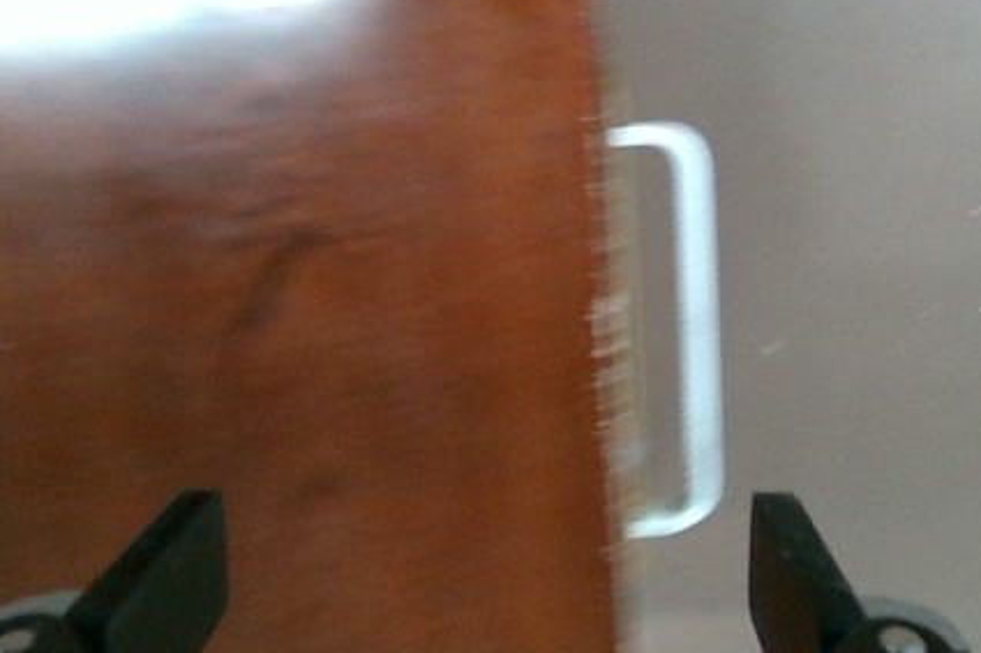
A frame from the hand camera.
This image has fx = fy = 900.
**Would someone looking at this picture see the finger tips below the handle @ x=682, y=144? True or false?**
True

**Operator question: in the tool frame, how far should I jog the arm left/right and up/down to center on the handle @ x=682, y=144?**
8.6cm to the right; 6.5cm up

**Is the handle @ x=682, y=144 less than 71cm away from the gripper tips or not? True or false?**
True

